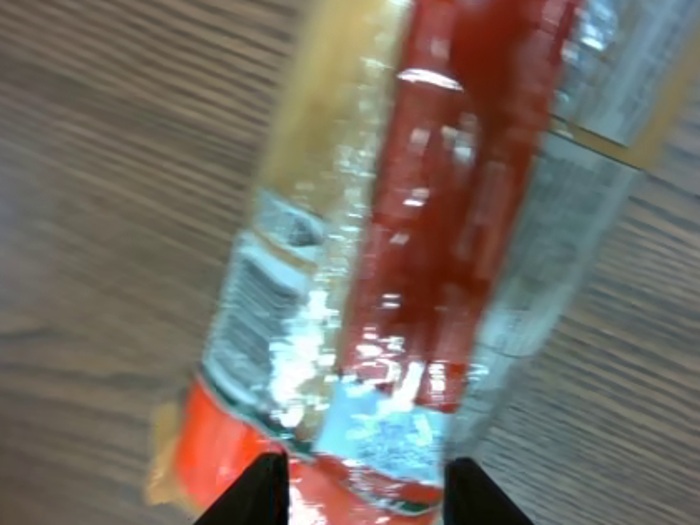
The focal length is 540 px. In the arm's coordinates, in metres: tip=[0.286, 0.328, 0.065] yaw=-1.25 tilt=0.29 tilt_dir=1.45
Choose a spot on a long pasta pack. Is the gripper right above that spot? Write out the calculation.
Long pasta pack: at (403, 278)
Going straight down, the gripper lands at: (405, 399)
Offset right in the image ≈ -0.002 m
Offset up in the image ≈ 0.029 m
Image right, in the arm's axes = (cos(yaw), sin(yaw)) = (cos(-1.25), sin(-1.25)) = (0.315, -0.949)
Image up, in the arm's axes = (-sin(yaw), cos(yaw)) = (0.949, 0.315)
Move = offset right × image right + offset up × image up = -0.002 × (0.315, -0.949) + 0.029 × (0.949, 0.315) = (0.027, 0.011) m
Target = tip + move = (0.286, 0.328) + (0.027, 0.011) = (0.313, 0.339) m
Distance to move = √(0.027² + 0.011²) = 0.029 m
Lined up (within 0.02 m)? 0.029 ≥ 0.02, so no
